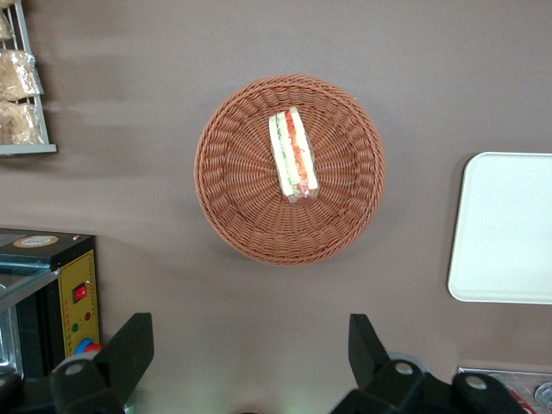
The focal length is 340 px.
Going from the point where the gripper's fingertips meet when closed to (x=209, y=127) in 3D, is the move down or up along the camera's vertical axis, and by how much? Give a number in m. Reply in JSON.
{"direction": "up", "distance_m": 0.179}

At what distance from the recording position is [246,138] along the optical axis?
54.4 cm

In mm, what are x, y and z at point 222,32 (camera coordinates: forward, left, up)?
(522, 88, 281)

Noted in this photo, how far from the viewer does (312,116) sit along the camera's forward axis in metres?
0.530

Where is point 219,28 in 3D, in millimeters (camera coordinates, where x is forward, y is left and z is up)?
(521, 92, 288)

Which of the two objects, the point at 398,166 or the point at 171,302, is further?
the point at 171,302

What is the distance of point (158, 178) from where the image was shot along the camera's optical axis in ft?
1.896

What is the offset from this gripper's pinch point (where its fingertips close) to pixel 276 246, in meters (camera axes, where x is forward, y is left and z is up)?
(0.398, -0.009, -0.006)

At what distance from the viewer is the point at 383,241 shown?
1.927 ft

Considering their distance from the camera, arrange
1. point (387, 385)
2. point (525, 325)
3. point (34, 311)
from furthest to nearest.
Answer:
point (525, 325) > point (34, 311) > point (387, 385)

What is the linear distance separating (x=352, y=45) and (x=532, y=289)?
529 millimetres

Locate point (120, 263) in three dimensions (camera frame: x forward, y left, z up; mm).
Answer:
(616, 292, -96)

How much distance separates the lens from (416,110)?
53.7 cm

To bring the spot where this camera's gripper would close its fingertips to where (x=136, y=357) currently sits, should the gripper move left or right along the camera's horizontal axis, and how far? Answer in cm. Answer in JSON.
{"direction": "left", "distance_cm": 4.4}

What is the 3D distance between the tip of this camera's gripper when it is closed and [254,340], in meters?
0.516

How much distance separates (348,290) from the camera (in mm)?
610

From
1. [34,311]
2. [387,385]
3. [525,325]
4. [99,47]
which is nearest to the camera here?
[387,385]

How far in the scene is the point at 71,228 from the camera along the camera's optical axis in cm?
60.5

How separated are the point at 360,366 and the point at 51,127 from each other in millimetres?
638

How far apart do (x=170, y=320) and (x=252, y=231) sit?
9.77 inches

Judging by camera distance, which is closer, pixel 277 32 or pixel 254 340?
pixel 277 32

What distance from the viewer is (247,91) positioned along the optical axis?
48.5 centimetres

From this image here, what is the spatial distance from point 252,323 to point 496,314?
450mm

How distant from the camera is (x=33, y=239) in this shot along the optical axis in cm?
55.4

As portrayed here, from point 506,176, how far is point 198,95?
52.6 centimetres

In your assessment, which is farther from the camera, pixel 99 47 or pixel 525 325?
pixel 525 325

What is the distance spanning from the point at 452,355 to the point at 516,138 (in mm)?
407
